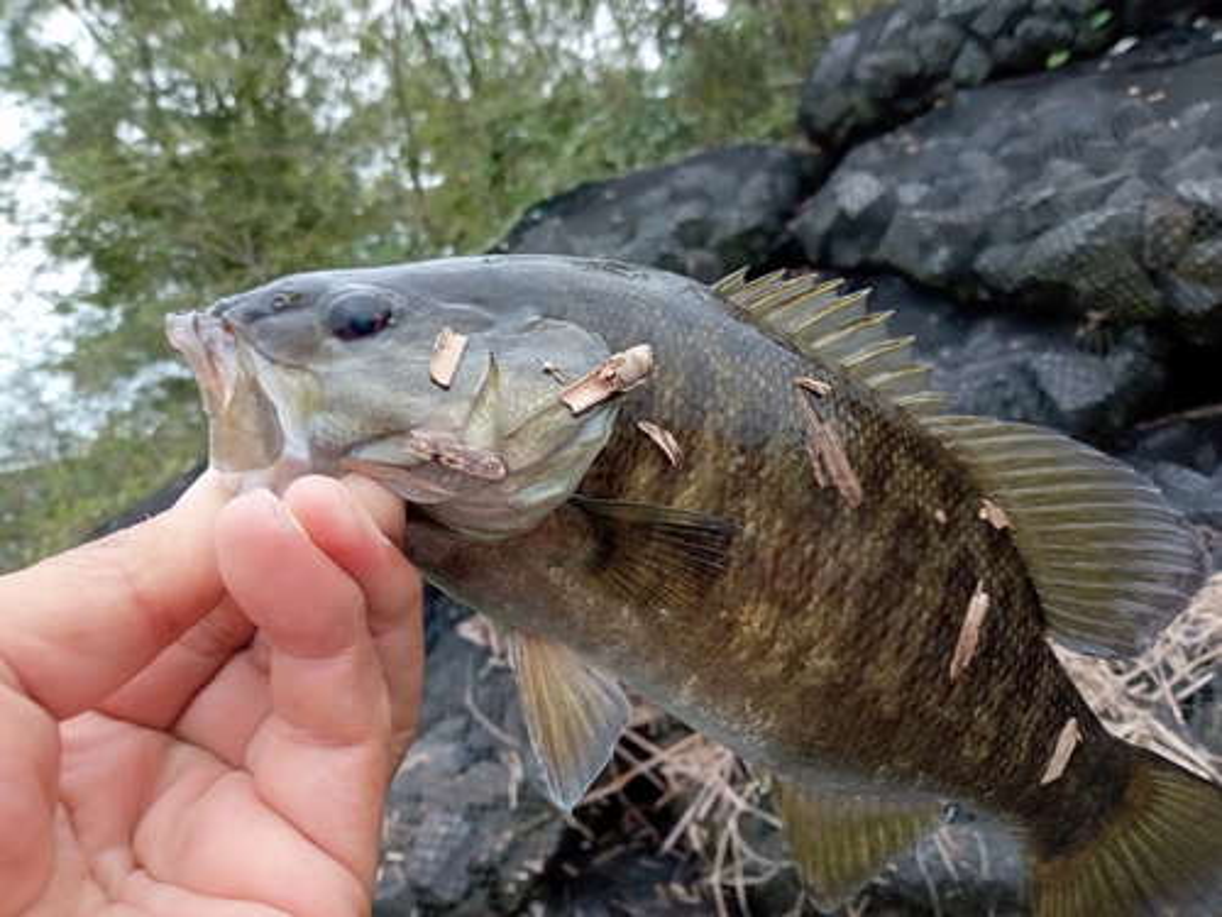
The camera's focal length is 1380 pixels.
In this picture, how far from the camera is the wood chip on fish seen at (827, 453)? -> 26.6 cm
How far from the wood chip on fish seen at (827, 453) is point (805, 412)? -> 0.9 cm
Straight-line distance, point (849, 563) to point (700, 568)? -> 3.1 cm
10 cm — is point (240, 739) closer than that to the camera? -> Nope
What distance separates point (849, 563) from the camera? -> 26.9 cm
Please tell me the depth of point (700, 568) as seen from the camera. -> 26.1 cm
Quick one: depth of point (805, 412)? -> 26.6 cm
